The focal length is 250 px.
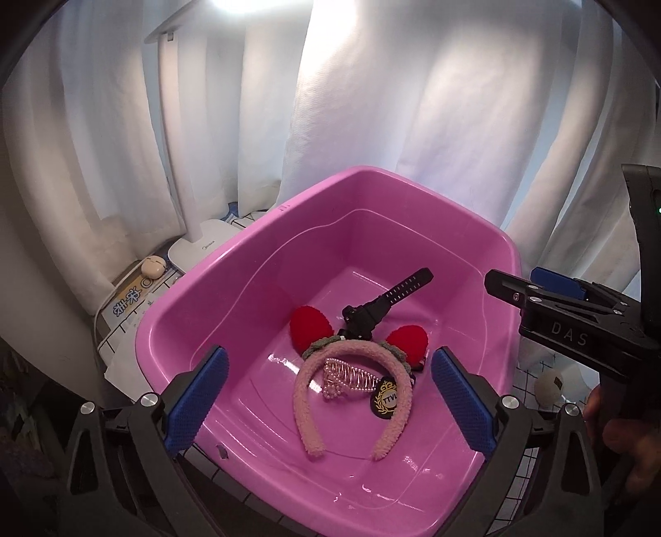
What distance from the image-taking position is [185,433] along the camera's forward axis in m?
0.063

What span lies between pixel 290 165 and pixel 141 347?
25.7 cm

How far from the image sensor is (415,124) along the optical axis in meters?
0.276

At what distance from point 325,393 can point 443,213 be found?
0.280 meters

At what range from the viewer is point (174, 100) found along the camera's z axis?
0.240 m

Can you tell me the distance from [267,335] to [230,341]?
75 millimetres

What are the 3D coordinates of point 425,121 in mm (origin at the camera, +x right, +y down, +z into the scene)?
(121, -195, 261)

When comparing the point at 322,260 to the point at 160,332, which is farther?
the point at 322,260

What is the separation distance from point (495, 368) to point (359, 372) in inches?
6.88

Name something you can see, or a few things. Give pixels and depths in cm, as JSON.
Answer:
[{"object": "pink plastic tub", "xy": [231, 273], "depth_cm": 21.0}, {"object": "pearl hair comb", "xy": [347, 378], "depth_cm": 29.6}, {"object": "black watch", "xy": [384, 302], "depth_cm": 34.2}, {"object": "small earbud case", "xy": [154, 264], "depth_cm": 38.7}]

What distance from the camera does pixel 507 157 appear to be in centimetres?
21.6

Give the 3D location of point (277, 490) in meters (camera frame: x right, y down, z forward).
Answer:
(-0.027, 0.113, 0.096)

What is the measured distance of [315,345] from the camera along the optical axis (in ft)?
1.013

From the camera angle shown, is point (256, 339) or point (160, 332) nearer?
point (160, 332)

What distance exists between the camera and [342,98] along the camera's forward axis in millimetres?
238

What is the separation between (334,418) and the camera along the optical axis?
0.284m

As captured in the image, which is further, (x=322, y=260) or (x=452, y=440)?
(x=322, y=260)

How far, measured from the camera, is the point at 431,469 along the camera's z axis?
143 millimetres
